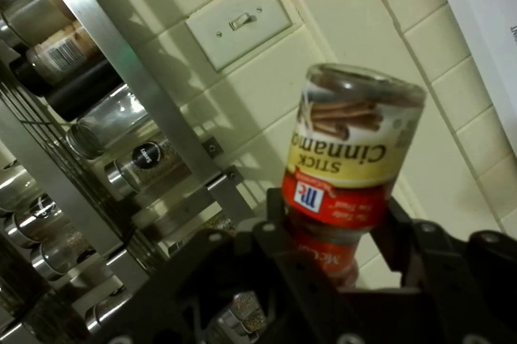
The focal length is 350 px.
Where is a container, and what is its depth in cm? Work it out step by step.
Pixel: (35, 223)
Opposite edges: (24, 206), (46, 239)
Span in the image = √((46 - 24)² + (239 - 206)²) = 40 px
Physical span ≈ 4.2 cm
Depth = focal length · physical span / span in the image = 350 · 4.2 / 40 = 36.8 cm
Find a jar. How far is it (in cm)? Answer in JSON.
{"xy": [9, 188], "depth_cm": 37.4}
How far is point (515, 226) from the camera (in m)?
0.569
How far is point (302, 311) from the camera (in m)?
0.078
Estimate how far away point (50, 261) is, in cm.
38.7
